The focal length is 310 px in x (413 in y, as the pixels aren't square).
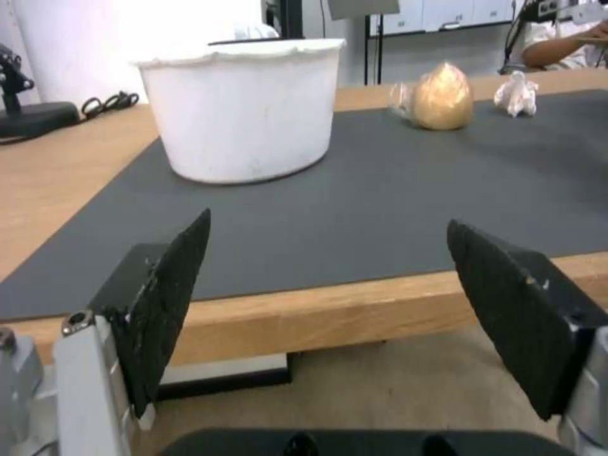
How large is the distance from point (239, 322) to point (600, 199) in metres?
0.272

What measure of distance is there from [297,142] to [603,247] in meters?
0.230

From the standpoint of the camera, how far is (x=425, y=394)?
107.2cm

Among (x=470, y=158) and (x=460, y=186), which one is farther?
(x=470, y=158)

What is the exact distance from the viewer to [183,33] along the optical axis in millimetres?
707

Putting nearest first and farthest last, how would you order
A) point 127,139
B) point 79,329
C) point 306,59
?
1. point 79,329
2. point 306,59
3. point 127,139

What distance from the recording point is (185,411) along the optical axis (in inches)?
43.24

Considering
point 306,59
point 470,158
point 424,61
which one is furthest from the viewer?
point 424,61

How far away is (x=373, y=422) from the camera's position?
1.012 m

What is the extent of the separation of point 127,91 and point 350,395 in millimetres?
975

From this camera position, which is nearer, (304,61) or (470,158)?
(304,61)

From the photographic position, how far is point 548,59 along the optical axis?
164.7 cm

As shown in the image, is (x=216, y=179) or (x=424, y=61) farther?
(x=424, y=61)

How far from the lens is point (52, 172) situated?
1.207 feet

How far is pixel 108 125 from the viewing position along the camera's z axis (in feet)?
1.849

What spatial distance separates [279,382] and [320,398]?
0.161 m

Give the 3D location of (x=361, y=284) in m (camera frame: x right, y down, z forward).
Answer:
(0.034, 0.024, 0.182)

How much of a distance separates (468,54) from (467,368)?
264.0 centimetres

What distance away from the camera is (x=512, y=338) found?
0.085 metres

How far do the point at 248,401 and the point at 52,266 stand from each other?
1001 mm

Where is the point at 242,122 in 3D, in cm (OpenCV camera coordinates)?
(-5.2, -6.9, 26.7)

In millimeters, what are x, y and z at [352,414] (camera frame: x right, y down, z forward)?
(167, 471, 1037)

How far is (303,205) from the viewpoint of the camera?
0.846 ft
